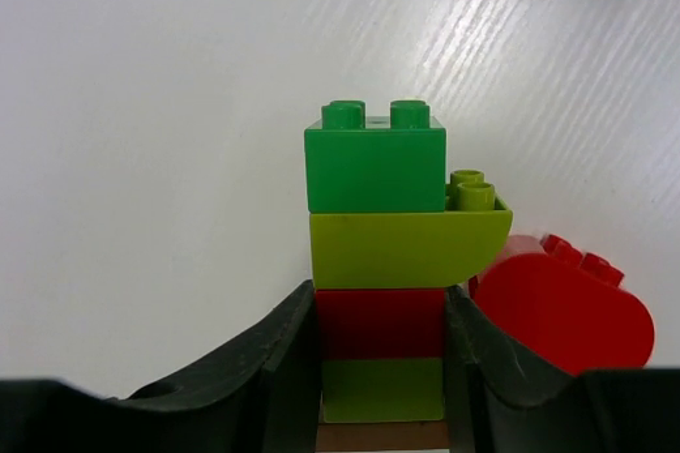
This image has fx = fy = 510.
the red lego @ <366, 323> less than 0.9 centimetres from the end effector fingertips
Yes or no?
no
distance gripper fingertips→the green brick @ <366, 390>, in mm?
~28 millimetres
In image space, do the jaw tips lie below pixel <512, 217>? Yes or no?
yes
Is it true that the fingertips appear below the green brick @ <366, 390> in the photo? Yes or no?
no
